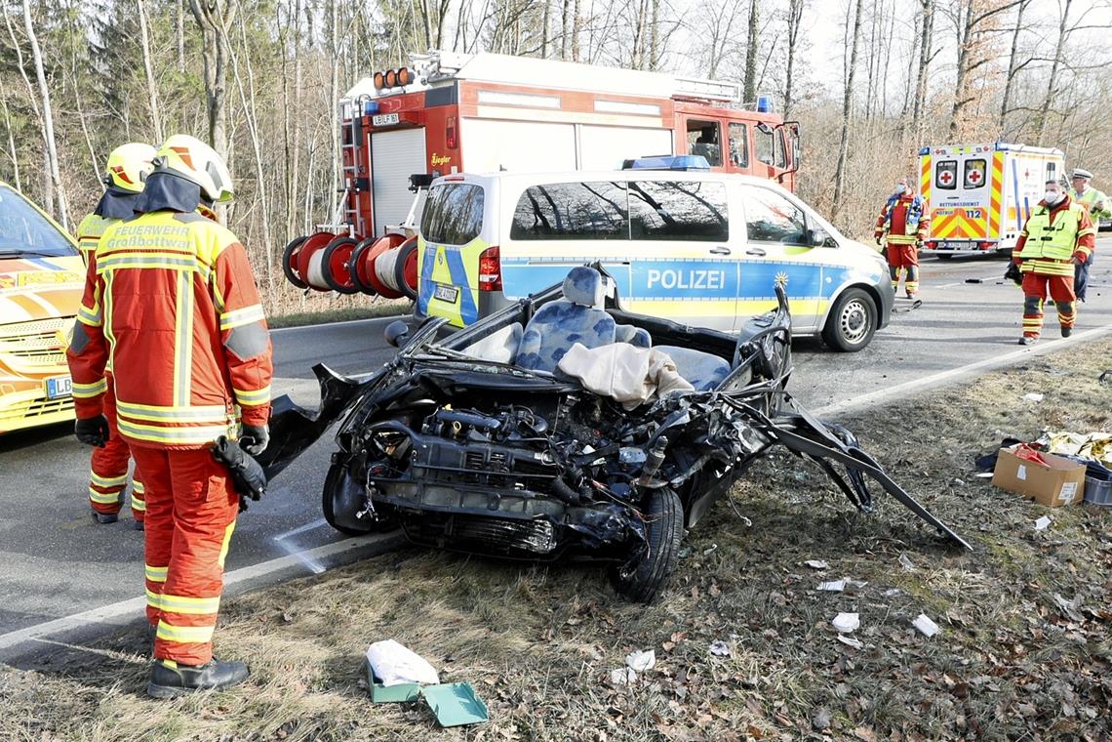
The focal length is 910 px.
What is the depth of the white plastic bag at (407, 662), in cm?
323.0
